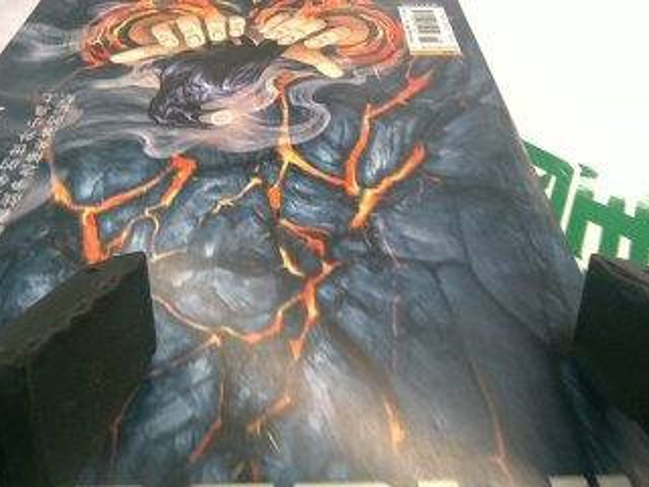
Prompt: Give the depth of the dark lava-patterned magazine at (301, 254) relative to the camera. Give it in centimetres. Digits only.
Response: 11.1

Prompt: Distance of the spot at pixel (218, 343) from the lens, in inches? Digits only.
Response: 3.8

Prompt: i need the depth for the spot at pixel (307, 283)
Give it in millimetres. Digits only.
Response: 106

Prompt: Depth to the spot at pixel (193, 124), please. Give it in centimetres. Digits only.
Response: 14.0

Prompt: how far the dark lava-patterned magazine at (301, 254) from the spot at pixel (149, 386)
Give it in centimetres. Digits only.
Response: 4.5

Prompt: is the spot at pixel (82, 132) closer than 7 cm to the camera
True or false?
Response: false

